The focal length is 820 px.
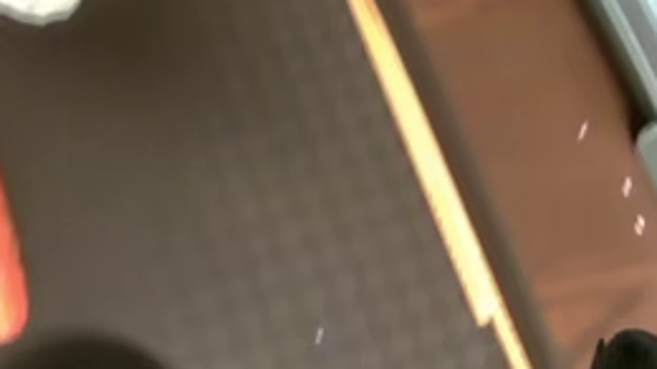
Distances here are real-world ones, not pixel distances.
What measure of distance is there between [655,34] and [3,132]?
1.148ft

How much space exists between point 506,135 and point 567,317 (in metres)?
0.10

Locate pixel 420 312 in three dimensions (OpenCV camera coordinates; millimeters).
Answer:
(45, 64, 443)

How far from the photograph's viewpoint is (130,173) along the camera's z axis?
1.369 feet

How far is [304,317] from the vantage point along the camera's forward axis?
426mm

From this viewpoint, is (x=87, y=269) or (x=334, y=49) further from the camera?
(x=334, y=49)

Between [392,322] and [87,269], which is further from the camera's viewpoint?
[392,322]

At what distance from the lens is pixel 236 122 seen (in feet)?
1.44

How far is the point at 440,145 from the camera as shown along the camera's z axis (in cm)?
46.8

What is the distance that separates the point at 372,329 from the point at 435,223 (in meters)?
0.07

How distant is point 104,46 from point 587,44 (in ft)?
0.95

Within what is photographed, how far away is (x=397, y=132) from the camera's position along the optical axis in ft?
1.52

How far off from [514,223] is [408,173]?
0.216 ft

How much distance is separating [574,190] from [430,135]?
0.09m

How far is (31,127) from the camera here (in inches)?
16.07

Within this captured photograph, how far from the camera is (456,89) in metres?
0.48

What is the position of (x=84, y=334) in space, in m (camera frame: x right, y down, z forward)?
(-0.118, 0.073, 0.394)

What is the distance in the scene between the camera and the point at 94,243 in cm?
40.5

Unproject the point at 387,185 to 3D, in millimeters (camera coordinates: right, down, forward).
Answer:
(30, 0, 455)

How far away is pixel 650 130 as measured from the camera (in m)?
0.49
